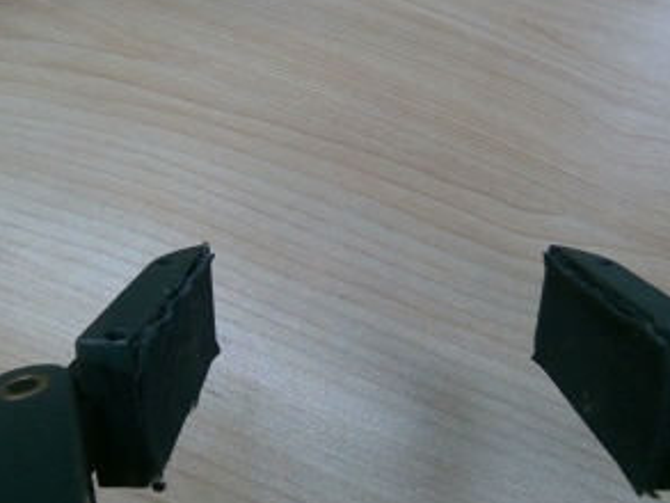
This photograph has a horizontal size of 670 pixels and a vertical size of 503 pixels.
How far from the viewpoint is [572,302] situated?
8.4 centimetres

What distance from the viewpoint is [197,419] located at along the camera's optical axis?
0.414ft

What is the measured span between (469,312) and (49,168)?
0.141 metres

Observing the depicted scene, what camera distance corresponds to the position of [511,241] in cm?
15.6

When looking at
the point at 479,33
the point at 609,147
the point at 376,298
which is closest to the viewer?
the point at 376,298

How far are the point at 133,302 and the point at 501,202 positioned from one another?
12.5 cm

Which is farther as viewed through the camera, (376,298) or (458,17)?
(458,17)

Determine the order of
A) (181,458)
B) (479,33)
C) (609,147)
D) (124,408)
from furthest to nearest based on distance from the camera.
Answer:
(479,33)
(609,147)
(181,458)
(124,408)

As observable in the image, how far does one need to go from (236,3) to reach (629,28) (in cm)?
17.0

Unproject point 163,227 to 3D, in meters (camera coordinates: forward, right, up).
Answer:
(0.152, -0.053, 0.007)

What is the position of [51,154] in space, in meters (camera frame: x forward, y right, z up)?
(0.164, -0.094, 0.032)

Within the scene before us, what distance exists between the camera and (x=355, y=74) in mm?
189

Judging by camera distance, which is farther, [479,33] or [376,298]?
[479,33]

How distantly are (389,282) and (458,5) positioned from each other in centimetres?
13.9

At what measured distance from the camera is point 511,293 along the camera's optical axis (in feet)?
0.484

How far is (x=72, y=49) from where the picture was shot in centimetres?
18.8

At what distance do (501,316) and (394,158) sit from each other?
0.063m

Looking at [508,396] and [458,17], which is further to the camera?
[458,17]

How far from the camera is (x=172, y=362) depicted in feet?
0.253

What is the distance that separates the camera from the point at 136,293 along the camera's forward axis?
0.078 meters

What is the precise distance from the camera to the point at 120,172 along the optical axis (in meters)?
0.162

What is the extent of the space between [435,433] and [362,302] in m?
0.040

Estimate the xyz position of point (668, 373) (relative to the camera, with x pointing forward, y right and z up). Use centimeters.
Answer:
(6.4, 4.3, -1.6)
